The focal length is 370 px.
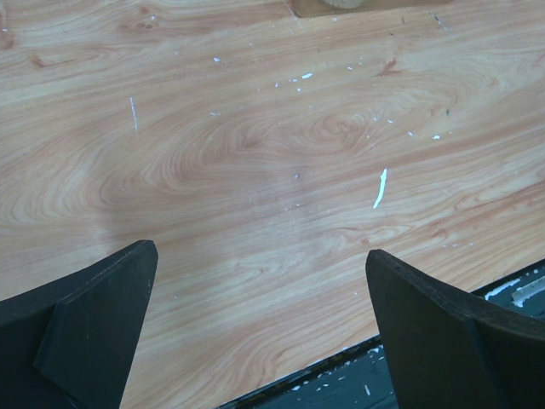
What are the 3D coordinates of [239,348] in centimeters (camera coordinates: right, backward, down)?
(-2.4, -26.1, 10.3)

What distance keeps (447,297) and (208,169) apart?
19.6 centimetres

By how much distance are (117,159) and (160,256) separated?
0.071 meters

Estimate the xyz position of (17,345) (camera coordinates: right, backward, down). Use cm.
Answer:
(-4.8, -6.7, 2.6)

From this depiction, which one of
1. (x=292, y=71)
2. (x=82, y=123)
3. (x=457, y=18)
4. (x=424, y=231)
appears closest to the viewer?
(x=82, y=123)

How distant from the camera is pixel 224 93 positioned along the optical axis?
0.874 ft

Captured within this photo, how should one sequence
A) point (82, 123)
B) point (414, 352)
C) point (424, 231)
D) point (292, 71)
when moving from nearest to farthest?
point (414, 352), point (82, 123), point (292, 71), point (424, 231)

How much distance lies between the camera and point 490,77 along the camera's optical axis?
1.114 ft

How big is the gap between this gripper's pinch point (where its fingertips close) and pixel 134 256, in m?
0.048

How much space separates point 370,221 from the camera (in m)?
0.296

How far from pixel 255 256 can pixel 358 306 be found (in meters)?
0.092

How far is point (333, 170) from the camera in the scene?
0.289 m

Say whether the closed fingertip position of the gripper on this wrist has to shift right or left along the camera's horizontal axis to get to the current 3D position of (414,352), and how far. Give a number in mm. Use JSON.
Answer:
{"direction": "right", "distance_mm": 45}

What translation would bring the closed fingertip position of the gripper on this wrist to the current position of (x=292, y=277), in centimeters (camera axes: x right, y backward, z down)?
(2.0, -12.6, 3.4)

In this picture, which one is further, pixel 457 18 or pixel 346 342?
pixel 457 18

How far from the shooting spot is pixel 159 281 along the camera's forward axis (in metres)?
0.247

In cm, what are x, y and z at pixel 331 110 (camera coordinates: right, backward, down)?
(4.6, -29.1, -7.4)

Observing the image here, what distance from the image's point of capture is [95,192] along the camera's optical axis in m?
0.238

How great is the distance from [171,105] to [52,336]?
20.4 centimetres

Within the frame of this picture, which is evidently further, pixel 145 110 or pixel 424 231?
pixel 424 231

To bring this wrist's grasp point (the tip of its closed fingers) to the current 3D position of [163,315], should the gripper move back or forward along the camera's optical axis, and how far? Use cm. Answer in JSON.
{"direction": "forward", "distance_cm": 9.7}

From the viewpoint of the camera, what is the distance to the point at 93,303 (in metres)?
0.096

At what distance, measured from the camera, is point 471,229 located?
1.065ft

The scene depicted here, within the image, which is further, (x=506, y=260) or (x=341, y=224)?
(x=506, y=260)

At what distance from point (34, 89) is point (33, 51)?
2.5 centimetres

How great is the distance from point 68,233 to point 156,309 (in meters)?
0.076

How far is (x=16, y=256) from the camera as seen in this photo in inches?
8.75
